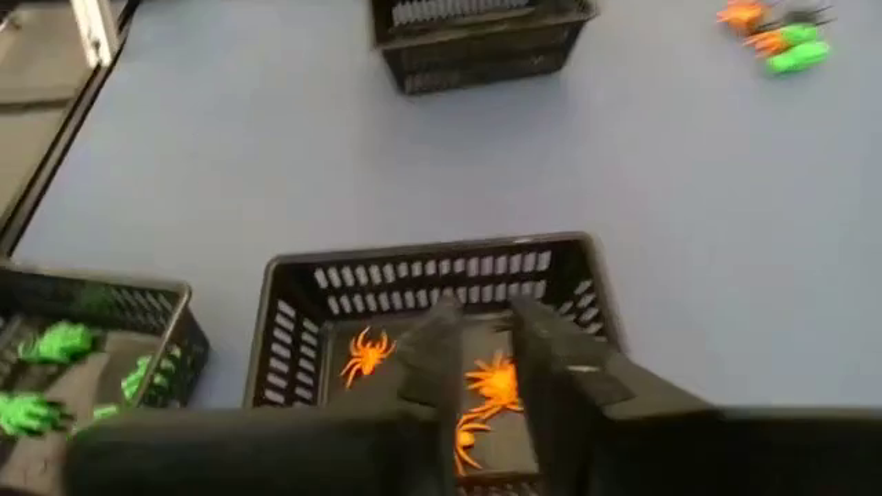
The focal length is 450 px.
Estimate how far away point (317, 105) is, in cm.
34.8
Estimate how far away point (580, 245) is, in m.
0.21
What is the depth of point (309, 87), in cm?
35.9
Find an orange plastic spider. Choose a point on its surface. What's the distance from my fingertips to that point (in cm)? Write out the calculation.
Where the fingertips would meet: at (483, 324), depth: about 10.9 cm
Orange plastic spider: at (368, 352), depth: about 23.8 cm
Forward = object depth - fingertip depth = 23.8 - 10.9 = 12.9 cm
Right of the fingertips: about -4.8 cm
Down from the fingertips: about 3.6 cm
Total distance = sqrt(forward^2 + right^2 + down^2) = sqrt(12.9^2 + (-4.8)^2 + 3.6^2) = 14.2 cm
